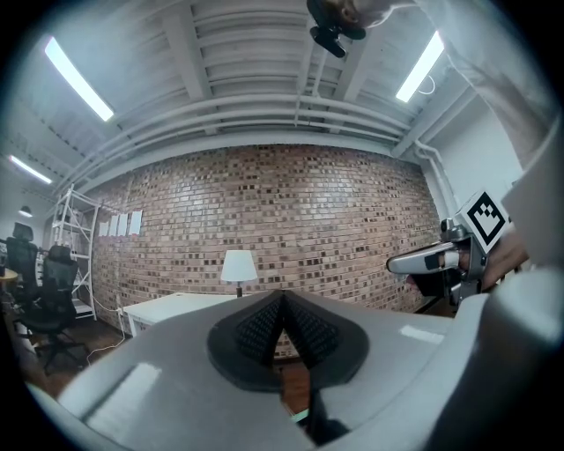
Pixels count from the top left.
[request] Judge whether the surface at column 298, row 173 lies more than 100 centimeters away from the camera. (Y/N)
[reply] Y
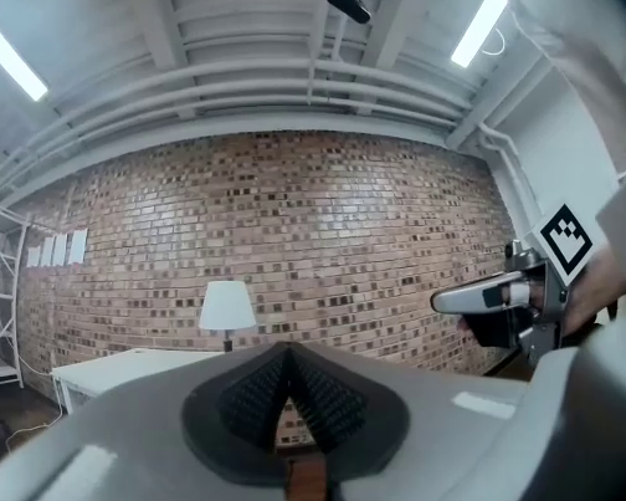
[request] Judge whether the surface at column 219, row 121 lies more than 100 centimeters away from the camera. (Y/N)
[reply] Y
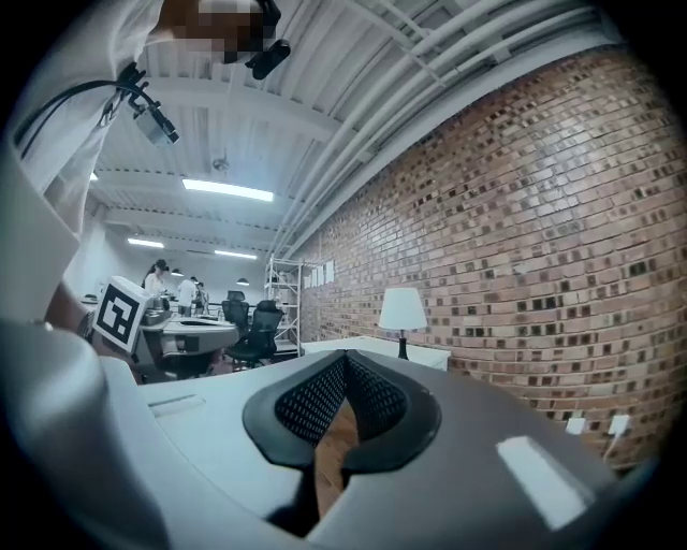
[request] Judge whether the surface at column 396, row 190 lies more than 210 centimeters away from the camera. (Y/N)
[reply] N
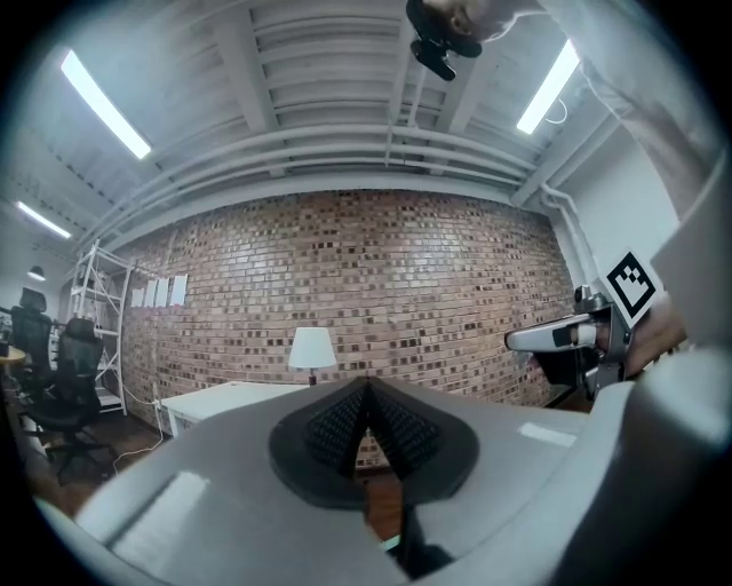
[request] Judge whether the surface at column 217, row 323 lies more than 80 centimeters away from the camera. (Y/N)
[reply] Y
